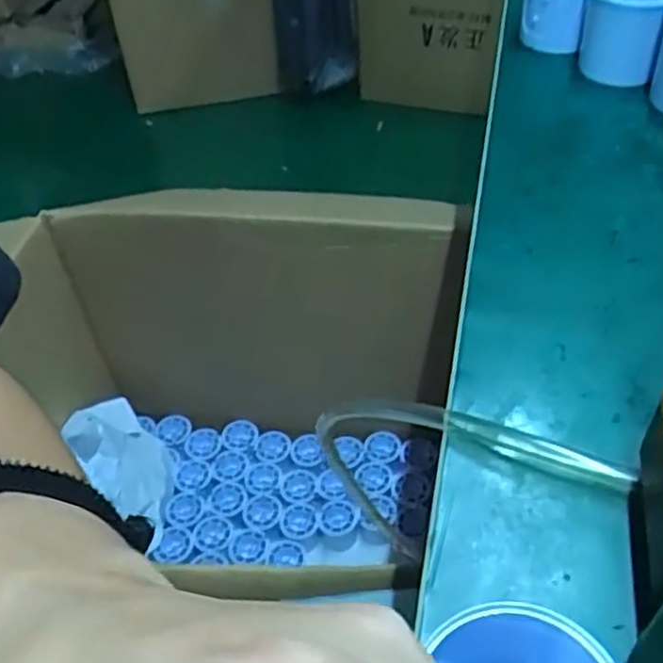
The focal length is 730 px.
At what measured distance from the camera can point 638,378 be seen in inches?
11.41

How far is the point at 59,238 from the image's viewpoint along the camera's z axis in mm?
937

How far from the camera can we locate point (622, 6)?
0.438 m

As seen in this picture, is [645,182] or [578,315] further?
[645,182]

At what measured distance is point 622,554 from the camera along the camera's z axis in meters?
0.246

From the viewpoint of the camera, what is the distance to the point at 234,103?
2.008 meters

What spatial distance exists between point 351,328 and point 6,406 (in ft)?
2.178

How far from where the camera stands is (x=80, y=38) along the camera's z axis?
7.125 ft

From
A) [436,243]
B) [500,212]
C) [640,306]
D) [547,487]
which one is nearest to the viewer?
[547,487]

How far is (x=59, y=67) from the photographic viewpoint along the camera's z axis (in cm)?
213.1

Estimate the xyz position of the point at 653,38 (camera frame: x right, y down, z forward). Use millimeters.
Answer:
(193, -176, 432)

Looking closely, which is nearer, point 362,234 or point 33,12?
point 362,234

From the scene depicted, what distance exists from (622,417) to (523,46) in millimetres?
323

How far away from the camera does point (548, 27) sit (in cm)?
48.8

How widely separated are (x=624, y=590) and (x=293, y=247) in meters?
0.689

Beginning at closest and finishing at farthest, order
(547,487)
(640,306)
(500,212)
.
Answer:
1. (547,487)
2. (640,306)
3. (500,212)

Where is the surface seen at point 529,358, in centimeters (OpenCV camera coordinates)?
(8.4, 1.1, 30.5)

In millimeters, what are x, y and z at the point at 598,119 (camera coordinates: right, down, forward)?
(160, -127, 431)

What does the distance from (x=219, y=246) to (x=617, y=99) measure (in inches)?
22.01

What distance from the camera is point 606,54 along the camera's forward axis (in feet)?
1.505

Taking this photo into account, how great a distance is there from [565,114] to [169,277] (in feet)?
2.085

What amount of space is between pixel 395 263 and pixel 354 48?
1.156 m
